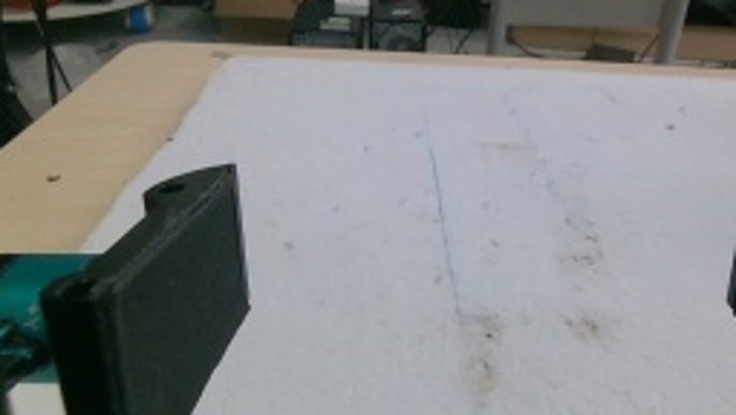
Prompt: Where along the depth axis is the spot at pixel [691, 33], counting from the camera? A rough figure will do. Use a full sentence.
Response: From the lens, the spot at pixel [691, 33] is about 2545 mm away.

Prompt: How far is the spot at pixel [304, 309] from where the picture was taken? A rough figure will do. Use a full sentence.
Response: The camera's distance to the spot at pixel [304, 309] comes out to 219 mm.

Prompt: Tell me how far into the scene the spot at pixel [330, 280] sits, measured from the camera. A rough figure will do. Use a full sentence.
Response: The depth of the spot at pixel [330, 280] is 232 mm.

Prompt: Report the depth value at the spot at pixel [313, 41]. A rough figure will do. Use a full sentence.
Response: The spot at pixel [313, 41] has a depth from the camera of 1532 mm.

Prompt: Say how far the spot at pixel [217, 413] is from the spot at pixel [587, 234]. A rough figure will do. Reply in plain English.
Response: Straight-line distance, the spot at pixel [217, 413] to the spot at pixel [587, 234]: 161 mm.

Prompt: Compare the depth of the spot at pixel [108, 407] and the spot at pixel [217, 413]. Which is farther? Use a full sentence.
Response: Comparing the spot at pixel [108, 407] with the spot at pixel [217, 413], the object at greater depth is the spot at pixel [217, 413].

